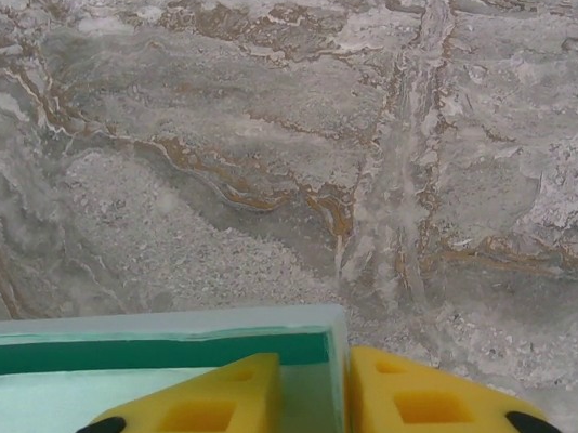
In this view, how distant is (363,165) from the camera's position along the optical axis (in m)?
0.233

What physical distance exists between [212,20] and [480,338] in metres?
0.245

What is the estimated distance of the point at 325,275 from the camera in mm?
216

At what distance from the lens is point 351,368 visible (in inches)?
3.49

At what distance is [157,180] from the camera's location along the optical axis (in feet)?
0.795

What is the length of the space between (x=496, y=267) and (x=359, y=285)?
0.227 feet

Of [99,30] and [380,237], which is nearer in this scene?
[380,237]

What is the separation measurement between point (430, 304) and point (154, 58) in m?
0.220

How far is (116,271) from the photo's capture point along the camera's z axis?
22.8 cm

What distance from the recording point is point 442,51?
0.821ft

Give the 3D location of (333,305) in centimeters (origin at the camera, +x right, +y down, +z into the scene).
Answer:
(2.2, 4.3, 20.5)

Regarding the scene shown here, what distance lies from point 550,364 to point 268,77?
0.214m

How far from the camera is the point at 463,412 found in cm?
6.6

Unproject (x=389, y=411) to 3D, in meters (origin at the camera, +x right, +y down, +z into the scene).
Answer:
(0.015, 0.030, 0.064)

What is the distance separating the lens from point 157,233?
0.232 metres

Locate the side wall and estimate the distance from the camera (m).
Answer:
(339, 384), 0.085 m

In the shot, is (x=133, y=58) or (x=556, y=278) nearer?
(x=556, y=278)

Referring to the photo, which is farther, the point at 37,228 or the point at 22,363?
the point at 37,228
